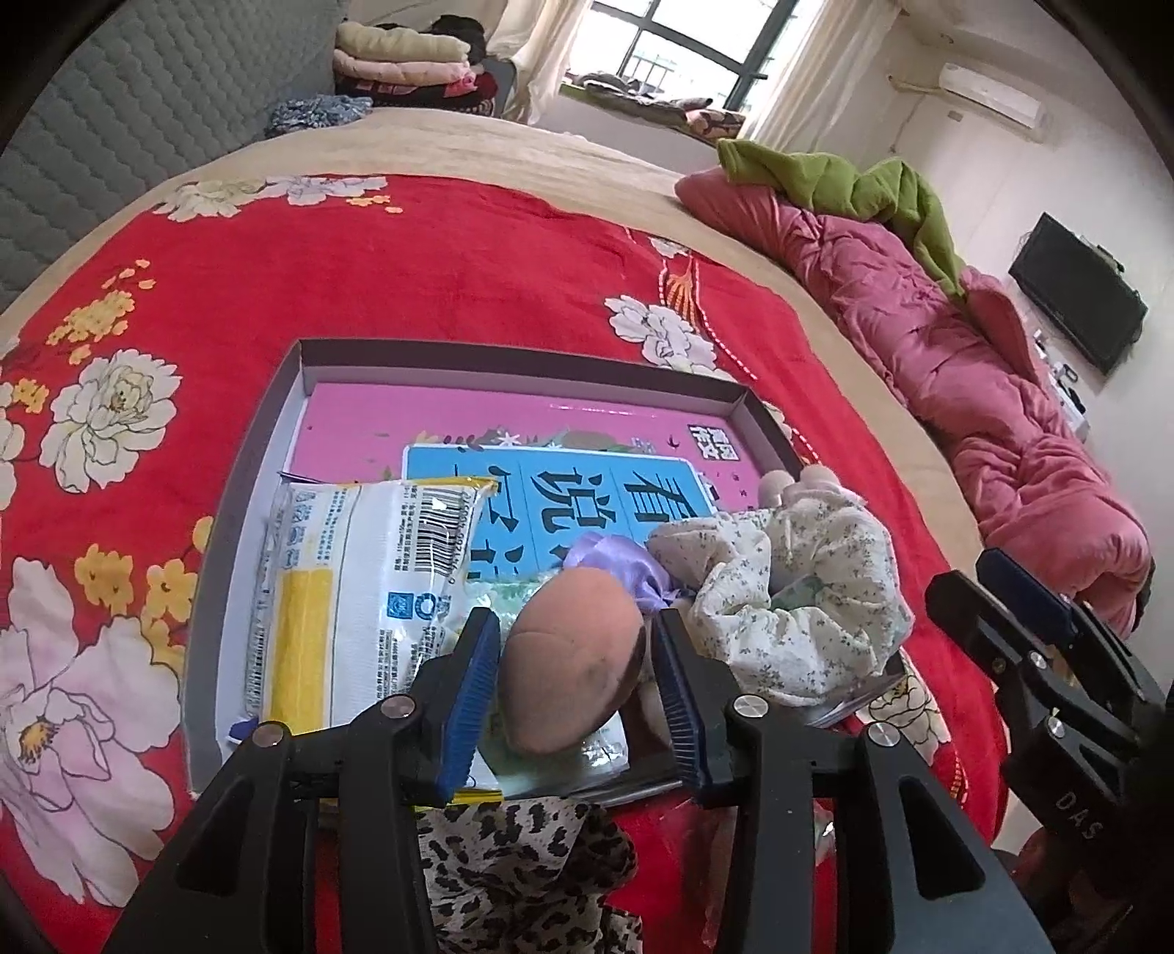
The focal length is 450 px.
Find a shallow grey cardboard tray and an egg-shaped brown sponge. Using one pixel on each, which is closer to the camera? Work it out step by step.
Shallow grey cardboard tray: pixel (308, 366), depth: about 21.3 cm
Egg-shaped brown sponge: pixel (569, 660), depth: about 10.3 cm
Depths: 10.3 < 21.3
Closer: egg-shaped brown sponge
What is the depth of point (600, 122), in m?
1.911
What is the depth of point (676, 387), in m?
0.295
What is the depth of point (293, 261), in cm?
26.8
